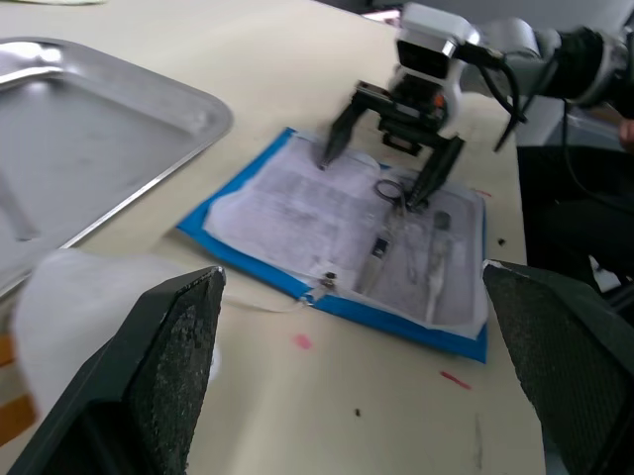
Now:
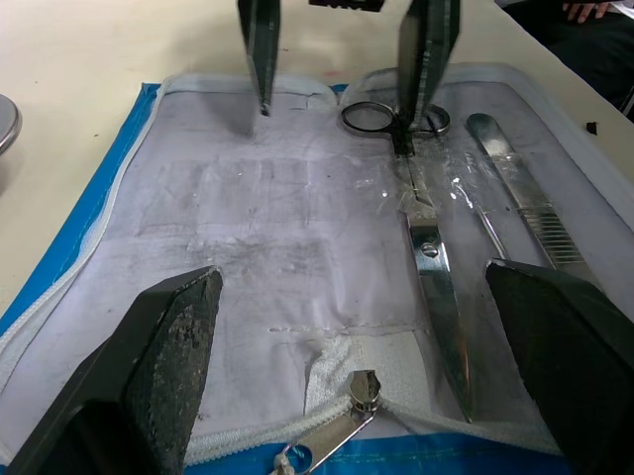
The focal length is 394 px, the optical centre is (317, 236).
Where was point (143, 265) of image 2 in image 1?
[264, 205]
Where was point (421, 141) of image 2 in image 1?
[408, 211]
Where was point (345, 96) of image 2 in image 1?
[385, 173]
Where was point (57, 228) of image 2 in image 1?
[233, 175]
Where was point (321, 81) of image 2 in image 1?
[377, 161]
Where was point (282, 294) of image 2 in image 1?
[314, 239]
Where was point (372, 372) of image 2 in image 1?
[334, 274]
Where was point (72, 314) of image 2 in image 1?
[234, 209]
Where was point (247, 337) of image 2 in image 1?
[295, 246]
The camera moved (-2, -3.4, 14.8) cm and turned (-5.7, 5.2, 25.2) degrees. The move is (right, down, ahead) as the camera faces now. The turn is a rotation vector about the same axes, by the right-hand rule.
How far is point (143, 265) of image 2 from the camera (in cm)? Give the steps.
Same point in image 1: (264, 205)
Lens distortion: small
Without the rotation = (264, 205) rotated by (5.7, -5.2, -25.2) degrees = (210, 200)
Shift in x = 210 - 143 = 67 px
Pixels from centre = 210 - 317 = -107 px
Depth = (focal length × move right - pixels from centre × move ahead) / shift = (394 × (-2) - (-107) × 14.8) / 67 = (-788 - (-1583.6)) / 67 = 795.6 / 67 = 11.9 cm
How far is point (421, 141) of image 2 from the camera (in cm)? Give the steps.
Same point in image 1: (408, 211)
Lens distortion: small
Without the rotation = (408, 211) rotated by (5.7, -5.2, -25.2) degrees = (346, 144)
Shift in x = 346 - 421 = -75 px
Pixels from centre = 346 - 317 = 29 px
Depth = (focal length × move right - pixels from centre × move ahead) / shift = (394 × (-2) - 29 × 14.8) / (-75) = (-788 - 429.2) / (-75) = -1217.2 / (-75) = 16.2 cm
